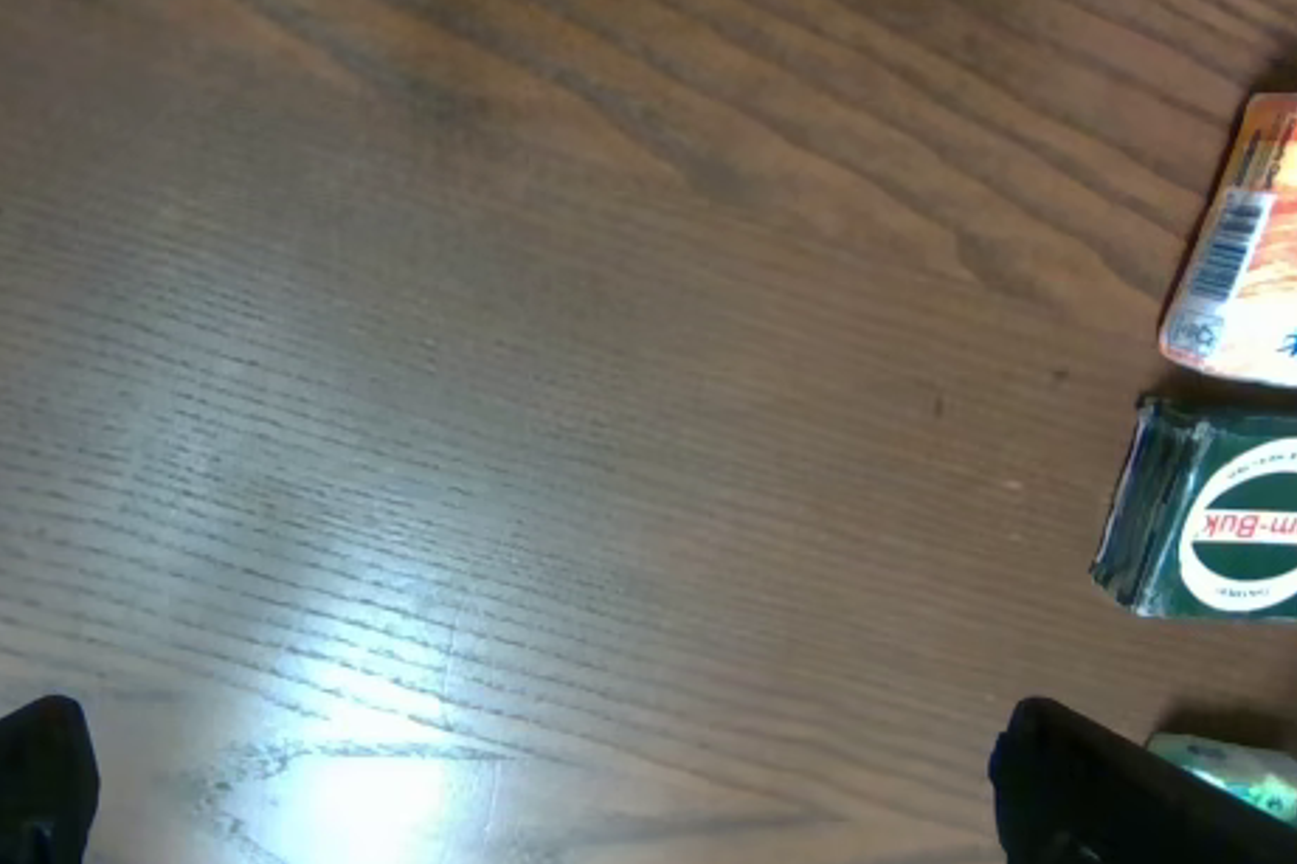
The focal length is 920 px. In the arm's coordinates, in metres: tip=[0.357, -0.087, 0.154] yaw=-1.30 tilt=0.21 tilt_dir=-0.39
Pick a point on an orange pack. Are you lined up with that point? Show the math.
Orange pack: at (1289, 305)
Where the gripper would land: (455, 380)
Offset right in the picture ≈ 0.219 m
Offset up in the picture ≈ 0.023 m
Picture right, in the arm's axes = (cos(yaw), sin(yaw)) = (cos(-1.30), sin(-1.30)) = (0.267, -0.964)
Picture up, in the arm's axes = (-sin(yaw), cos(yaw)) = (0.964, 0.267)
Move = offset right × picture right + offset up × picture up = 0.219 × (0.267, -0.964) + 0.023 × (0.964, 0.267) = (0.081, -0.205) m
Goal = tip + move = (0.357, -0.087) + (0.081, -0.205) = (0.438, -0.292) m
Distance to move = √(0.081² + (-0.205)²) = 0.220 m
Lined up (within 0.02 m)? 0.220 ≥ 0.02, so no
